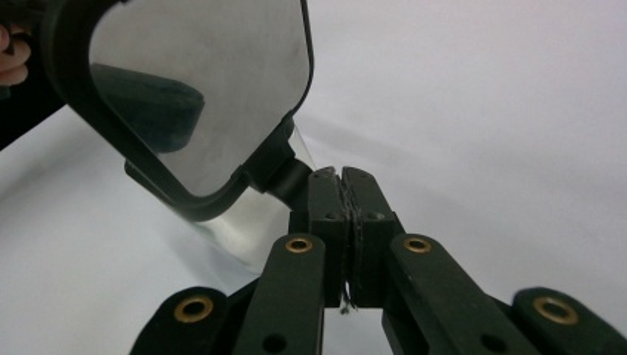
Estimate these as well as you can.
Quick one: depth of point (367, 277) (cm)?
7.9

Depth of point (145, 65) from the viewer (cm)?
6.8

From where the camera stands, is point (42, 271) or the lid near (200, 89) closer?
lid near (200, 89)

